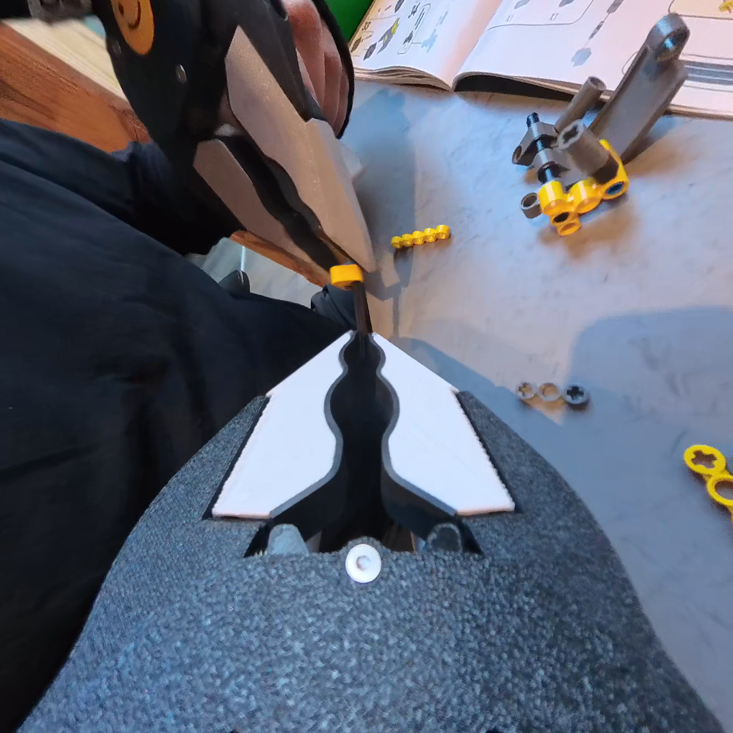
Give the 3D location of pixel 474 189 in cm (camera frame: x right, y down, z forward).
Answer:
(5.7, -9.3, 16.1)

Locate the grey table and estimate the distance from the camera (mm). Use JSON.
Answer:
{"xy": [515, 297], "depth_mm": 133}

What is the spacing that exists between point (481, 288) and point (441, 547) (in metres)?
0.120

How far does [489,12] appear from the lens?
172 mm

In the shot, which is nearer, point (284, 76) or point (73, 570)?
point (284, 76)

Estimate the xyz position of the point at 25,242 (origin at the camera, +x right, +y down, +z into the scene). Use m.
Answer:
(-0.218, -0.080, 0.197)

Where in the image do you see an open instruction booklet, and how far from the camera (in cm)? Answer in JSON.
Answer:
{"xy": [515, 47], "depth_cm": 14.4}

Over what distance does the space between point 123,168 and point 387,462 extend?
39.8 cm

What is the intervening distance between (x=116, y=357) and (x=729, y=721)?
0.289 m

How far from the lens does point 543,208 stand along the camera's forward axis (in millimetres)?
111

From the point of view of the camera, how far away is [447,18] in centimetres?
18.3

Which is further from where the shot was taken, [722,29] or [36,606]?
[36,606]

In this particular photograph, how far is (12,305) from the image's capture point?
0.575ft

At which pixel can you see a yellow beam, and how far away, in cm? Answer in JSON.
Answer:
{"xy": [420, 236], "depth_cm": 17.2}

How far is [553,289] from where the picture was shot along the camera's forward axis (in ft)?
0.403

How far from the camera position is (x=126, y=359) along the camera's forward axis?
0.199m

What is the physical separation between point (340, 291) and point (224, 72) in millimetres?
274

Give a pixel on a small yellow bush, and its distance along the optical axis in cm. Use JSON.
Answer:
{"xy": [346, 274], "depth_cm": 14.9}

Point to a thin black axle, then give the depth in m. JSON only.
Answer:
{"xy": [362, 313], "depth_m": 0.151}

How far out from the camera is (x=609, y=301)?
109 mm

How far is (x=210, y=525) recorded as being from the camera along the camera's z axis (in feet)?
0.199

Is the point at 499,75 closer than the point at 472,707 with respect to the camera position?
No
